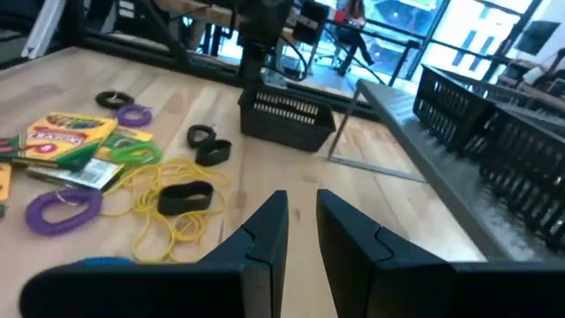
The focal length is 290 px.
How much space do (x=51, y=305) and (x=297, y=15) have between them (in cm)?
48.2

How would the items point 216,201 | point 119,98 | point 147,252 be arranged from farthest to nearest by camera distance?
point 119,98, point 216,201, point 147,252

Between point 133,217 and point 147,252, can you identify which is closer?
point 147,252

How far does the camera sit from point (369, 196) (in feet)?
1.342

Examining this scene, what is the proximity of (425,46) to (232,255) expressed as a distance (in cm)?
405.3

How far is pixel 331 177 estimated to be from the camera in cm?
42.5

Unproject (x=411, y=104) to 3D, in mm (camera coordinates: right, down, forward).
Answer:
(166, -67, 363)

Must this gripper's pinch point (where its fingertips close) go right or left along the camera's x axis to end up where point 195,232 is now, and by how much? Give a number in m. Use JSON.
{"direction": "left", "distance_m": 0.093}

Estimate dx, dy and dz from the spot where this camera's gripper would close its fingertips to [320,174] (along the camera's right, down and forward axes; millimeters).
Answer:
(47, 6, 314)

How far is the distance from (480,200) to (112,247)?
0.287 metres

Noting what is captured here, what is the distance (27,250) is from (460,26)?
4.193m

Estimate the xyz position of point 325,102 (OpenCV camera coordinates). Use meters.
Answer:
(0.102, -0.127, 0.658)

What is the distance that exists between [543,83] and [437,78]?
366.6cm

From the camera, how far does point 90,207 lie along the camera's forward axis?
25.5 cm

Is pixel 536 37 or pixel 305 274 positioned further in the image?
pixel 536 37

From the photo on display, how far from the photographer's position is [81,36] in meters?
0.568

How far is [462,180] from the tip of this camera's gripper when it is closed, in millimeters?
165

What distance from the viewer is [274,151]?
445 mm

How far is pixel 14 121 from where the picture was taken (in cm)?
33.5

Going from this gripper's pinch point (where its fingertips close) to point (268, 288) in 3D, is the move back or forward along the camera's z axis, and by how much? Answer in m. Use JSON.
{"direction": "back", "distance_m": 0.053}

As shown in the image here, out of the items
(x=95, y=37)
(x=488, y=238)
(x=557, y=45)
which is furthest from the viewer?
(x=557, y=45)

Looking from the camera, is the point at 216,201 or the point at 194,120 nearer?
the point at 216,201

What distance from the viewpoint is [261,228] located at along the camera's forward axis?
73 millimetres

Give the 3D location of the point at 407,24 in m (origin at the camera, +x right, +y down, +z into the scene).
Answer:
(1.481, -1.560, 3.333)

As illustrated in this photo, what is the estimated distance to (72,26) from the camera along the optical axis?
0.552m

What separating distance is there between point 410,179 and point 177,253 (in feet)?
1.286

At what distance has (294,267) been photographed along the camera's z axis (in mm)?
274
